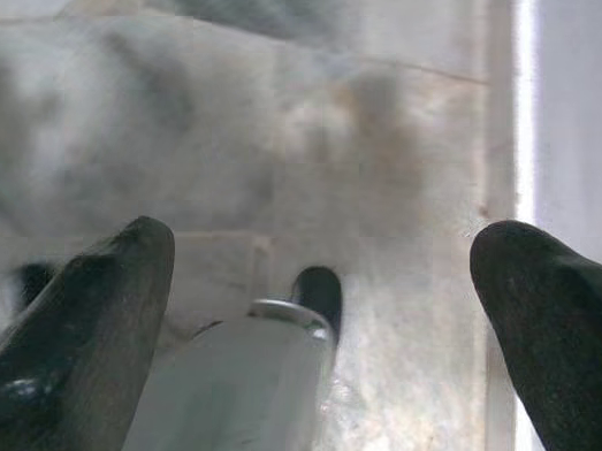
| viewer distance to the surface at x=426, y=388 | 63.8 cm. |
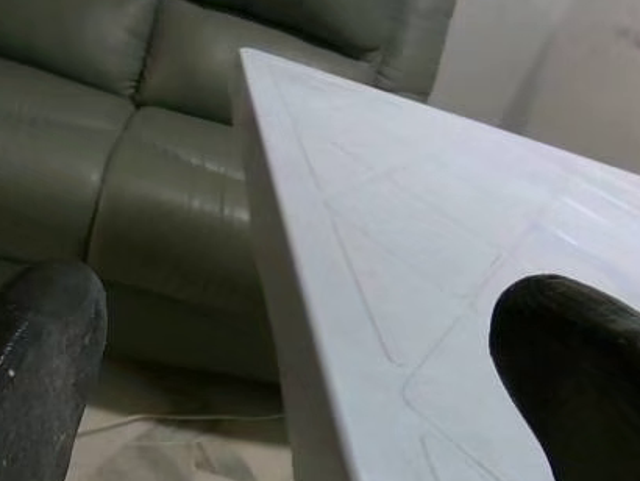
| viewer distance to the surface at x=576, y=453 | 8.5 cm. |
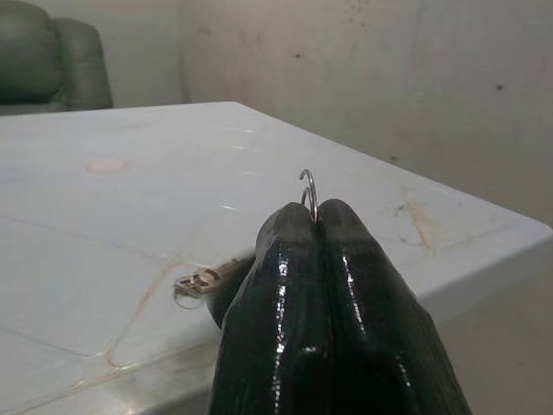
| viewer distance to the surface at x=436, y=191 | 50.0 cm. |
